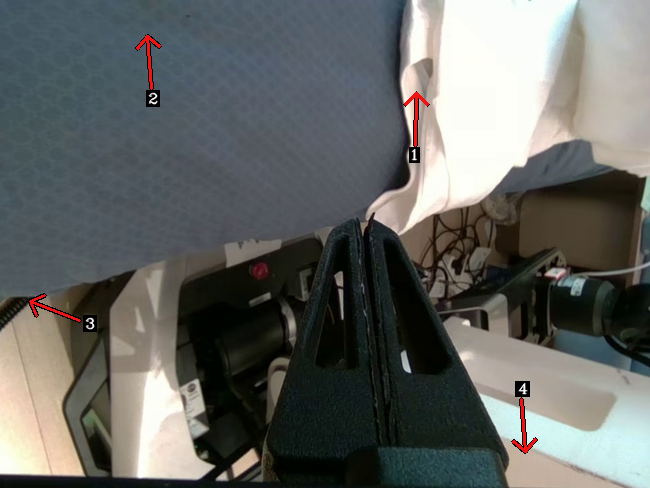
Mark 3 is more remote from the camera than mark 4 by 328 millimetres.
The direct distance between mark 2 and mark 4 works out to 362 millimetres.
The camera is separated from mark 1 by 333 millimetres.
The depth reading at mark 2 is 209 millimetres.
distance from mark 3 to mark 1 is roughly 634 millimetres
